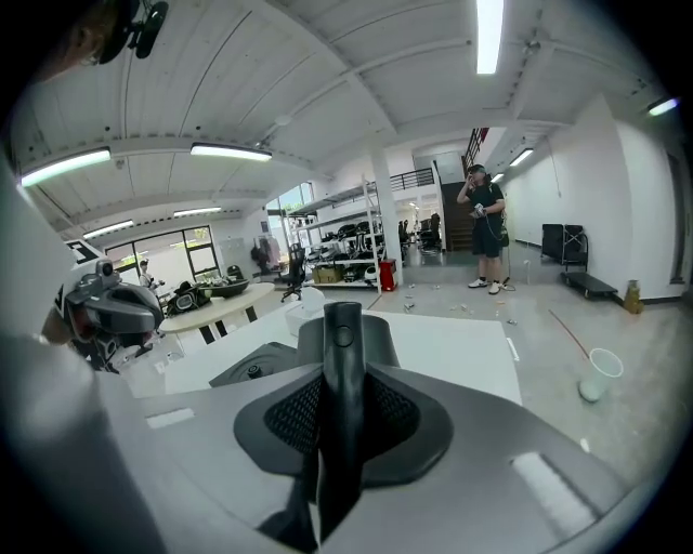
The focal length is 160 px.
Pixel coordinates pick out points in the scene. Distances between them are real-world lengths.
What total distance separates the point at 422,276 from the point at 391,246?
0.817m

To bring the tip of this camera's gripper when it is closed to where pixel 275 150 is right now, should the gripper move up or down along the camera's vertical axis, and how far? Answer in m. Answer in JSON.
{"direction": "up", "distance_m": 2.393}

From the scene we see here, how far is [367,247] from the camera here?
287.7 centimetres

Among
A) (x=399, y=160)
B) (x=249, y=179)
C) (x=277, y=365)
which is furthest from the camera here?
(x=399, y=160)

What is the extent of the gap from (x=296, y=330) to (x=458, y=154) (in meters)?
8.563

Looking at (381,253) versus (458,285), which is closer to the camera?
(458,285)

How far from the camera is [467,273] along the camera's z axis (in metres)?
2.445

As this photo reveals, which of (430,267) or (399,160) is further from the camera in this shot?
(399,160)

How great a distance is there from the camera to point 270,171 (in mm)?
2995

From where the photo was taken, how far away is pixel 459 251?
3718mm

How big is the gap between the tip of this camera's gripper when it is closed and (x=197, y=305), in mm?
1482

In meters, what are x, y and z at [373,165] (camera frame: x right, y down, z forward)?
(0.474, -2.126, 2.594)

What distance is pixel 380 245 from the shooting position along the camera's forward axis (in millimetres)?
3062

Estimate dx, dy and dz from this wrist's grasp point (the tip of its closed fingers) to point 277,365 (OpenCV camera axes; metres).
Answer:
(-0.142, 0.127, 0.209)

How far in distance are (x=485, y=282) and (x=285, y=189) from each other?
4.851m

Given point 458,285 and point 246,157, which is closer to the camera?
point 246,157

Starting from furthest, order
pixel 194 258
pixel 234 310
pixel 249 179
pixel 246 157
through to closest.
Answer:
pixel 194 258
pixel 249 179
pixel 246 157
pixel 234 310

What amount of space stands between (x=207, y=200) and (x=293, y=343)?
4455 millimetres

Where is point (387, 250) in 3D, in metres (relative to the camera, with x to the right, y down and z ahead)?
(0.748, -0.582, 2.976)

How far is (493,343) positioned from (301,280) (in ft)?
10.723

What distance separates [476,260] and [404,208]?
569.2 cm

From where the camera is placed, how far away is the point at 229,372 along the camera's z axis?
0.956 feet

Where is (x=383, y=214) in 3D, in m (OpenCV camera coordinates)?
(0.668, -1.215, 2.809)

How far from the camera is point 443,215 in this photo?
389.0 centimetres

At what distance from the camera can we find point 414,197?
270.98 inches

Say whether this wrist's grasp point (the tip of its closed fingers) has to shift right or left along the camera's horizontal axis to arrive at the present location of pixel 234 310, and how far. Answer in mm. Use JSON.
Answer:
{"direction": "left", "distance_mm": 674}

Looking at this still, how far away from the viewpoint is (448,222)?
4.283 m
